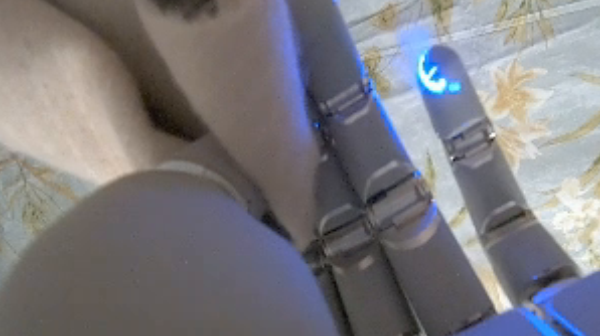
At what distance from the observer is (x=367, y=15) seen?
1.535ft

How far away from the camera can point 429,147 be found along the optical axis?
1.549ft

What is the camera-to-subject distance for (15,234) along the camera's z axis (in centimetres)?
72.9

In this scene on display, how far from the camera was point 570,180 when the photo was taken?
42.7cm

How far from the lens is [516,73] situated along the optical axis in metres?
0.427

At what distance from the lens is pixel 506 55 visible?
0.428 meters

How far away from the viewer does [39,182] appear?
2.239 feet

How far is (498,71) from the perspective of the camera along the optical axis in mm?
433

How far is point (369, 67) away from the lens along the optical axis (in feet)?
1.567
